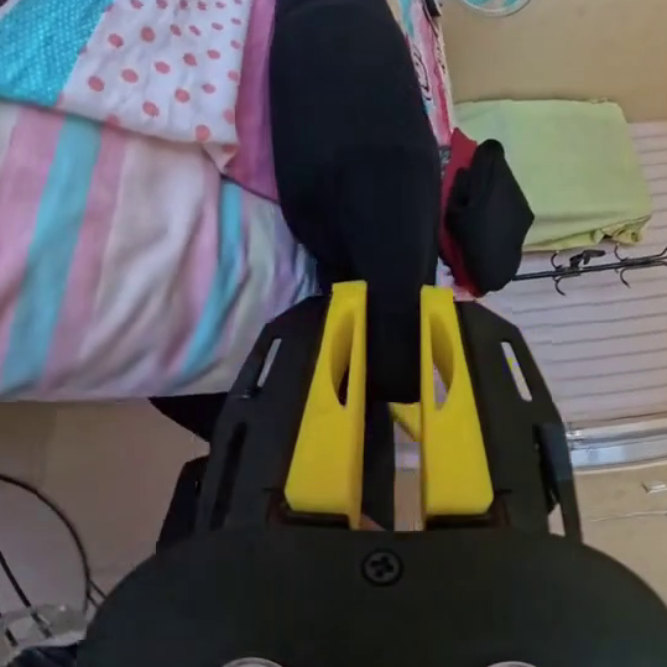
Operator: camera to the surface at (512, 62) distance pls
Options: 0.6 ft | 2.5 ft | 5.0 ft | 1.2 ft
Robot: 5.0 ft
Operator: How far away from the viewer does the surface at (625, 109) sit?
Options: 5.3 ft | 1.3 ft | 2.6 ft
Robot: 5.3 ft
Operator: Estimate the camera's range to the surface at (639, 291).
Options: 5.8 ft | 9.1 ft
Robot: 5.8 ft
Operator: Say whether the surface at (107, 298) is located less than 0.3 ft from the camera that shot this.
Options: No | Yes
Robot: No
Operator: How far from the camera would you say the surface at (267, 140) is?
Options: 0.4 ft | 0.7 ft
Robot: 0.7 ft
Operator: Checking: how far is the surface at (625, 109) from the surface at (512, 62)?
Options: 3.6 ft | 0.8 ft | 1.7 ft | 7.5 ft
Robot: 3.6 ft
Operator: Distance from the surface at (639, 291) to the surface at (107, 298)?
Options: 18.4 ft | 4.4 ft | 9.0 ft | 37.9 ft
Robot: 9.0 ft
